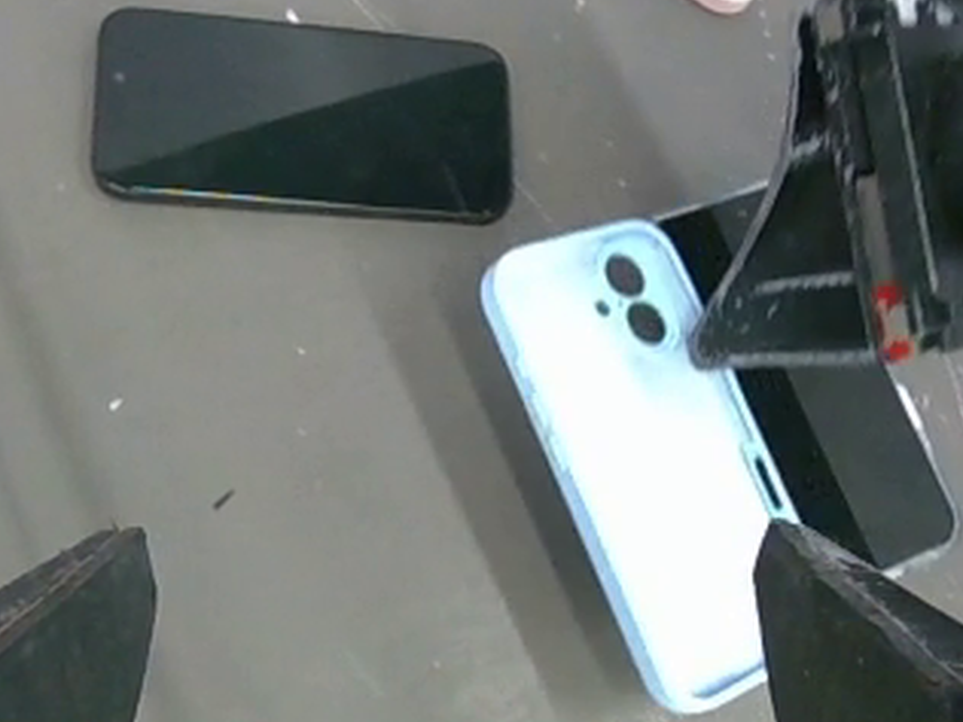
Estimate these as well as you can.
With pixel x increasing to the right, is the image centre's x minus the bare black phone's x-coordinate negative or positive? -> positive
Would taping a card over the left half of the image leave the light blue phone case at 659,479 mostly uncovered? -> yes
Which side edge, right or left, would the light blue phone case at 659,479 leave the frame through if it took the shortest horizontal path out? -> right
